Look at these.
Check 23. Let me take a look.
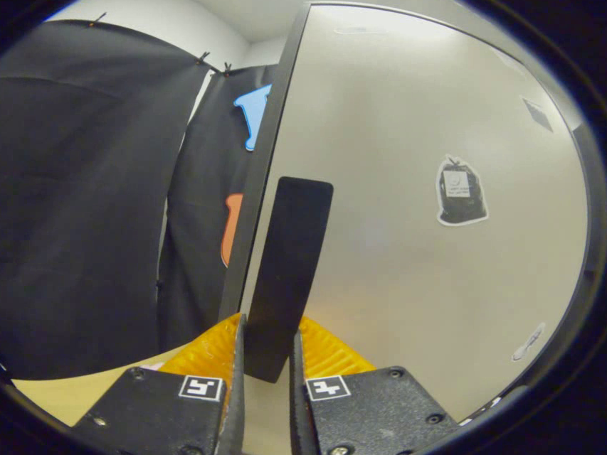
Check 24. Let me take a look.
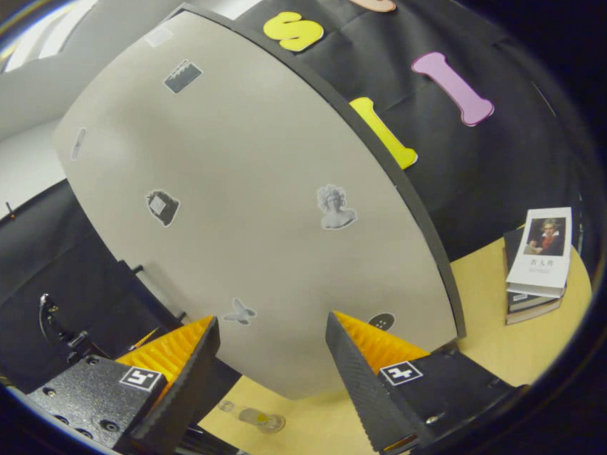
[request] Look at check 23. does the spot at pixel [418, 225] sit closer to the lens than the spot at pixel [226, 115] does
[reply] Yep
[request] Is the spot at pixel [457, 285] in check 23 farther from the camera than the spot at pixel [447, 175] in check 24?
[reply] Nope
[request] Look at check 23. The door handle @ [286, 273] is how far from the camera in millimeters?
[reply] 109
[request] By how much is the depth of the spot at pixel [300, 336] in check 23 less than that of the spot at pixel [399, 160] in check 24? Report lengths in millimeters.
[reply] 524
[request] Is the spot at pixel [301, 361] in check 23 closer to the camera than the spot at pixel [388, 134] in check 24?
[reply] Yep
